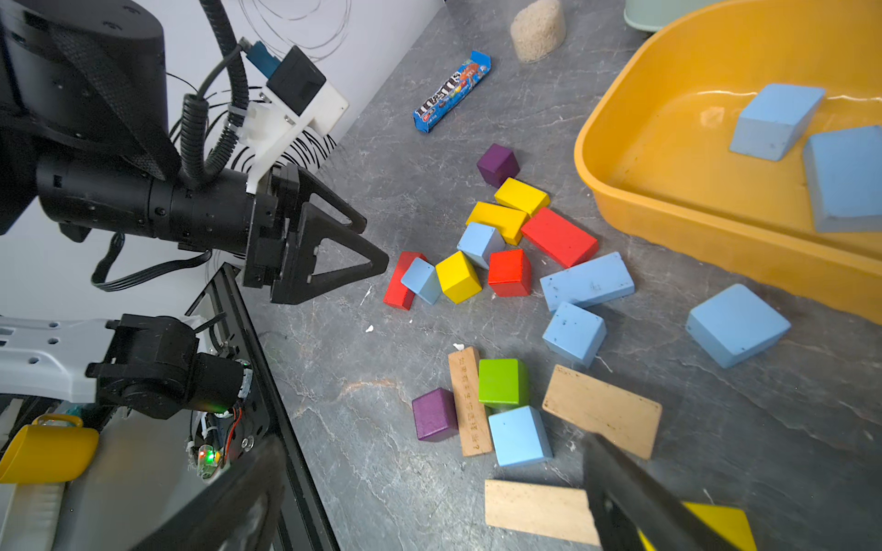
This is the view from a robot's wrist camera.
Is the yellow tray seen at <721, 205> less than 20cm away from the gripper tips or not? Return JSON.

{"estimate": false}

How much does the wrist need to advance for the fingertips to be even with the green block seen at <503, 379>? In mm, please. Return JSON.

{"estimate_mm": 104}

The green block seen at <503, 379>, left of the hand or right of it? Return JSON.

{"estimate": "right"}

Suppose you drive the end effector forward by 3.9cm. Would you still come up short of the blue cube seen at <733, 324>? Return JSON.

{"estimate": true}

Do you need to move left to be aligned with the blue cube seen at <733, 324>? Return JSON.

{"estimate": false}

